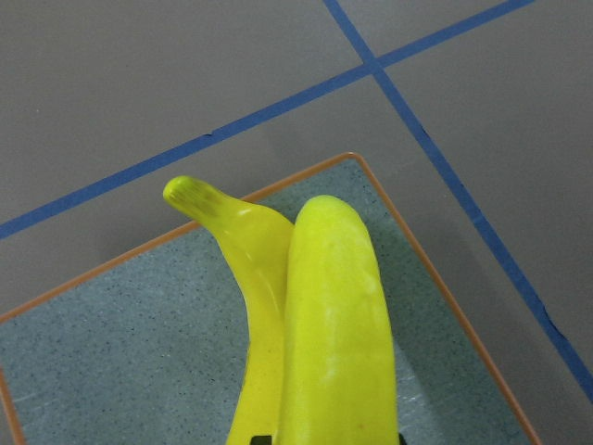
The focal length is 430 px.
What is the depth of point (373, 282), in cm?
16.0
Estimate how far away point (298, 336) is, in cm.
15.3
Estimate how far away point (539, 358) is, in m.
0.271
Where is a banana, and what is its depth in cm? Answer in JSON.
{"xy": [338, 387], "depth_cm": 13.8}
